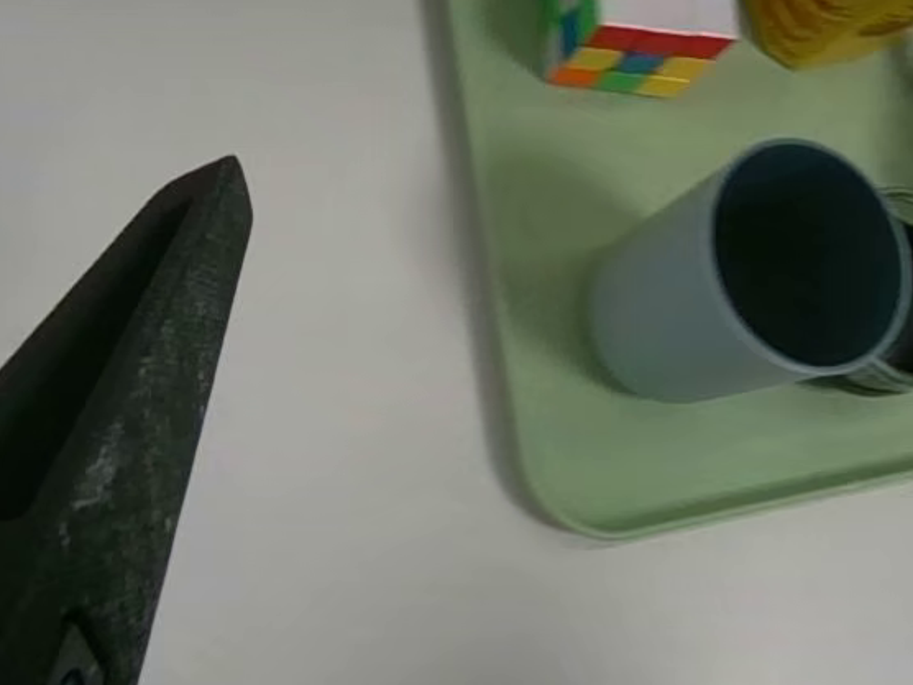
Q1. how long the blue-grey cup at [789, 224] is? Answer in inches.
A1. 4.4

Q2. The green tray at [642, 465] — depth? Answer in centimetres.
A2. 39.0

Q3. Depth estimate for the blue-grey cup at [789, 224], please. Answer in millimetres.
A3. 357

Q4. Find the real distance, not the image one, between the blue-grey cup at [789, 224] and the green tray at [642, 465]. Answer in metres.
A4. 0.106

